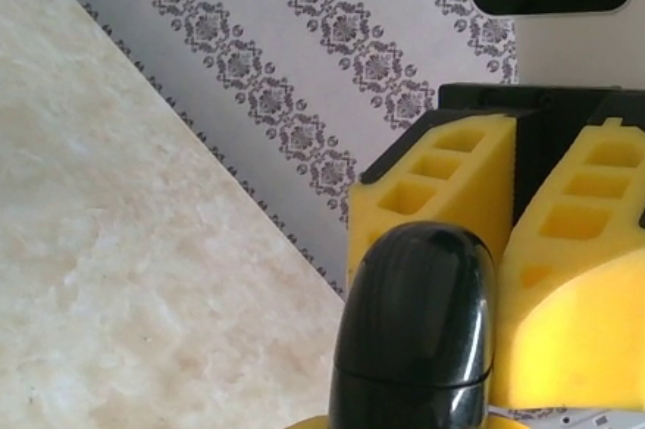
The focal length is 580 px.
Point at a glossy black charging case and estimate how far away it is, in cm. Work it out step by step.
Pixel: (409, 372)
Endpoints: (332, 379), (487, 400)
Size in pixels = sqrt((487 - 332)^2 + (400 - 379)^2) = 156 px
True size ≈ 2.0 cm
Distance from the camera = focal length * true size / size in pixels = 580 * 2.0 / 156 = 7.4 cm
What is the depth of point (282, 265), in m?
0.657
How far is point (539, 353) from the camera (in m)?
0.090
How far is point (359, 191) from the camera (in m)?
0.126
